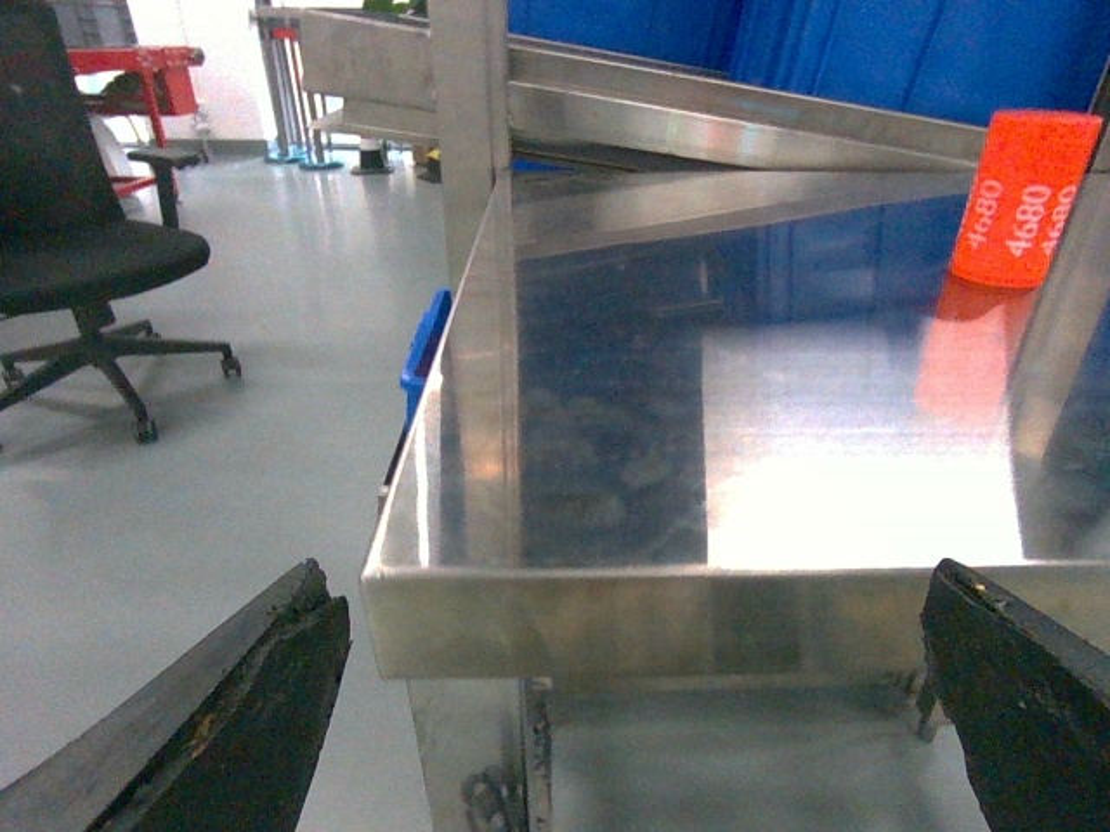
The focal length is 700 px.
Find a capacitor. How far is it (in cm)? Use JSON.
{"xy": [1025, 200], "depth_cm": 36.7}
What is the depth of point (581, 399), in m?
0.280
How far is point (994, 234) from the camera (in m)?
0.386
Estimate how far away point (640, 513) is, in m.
0.216
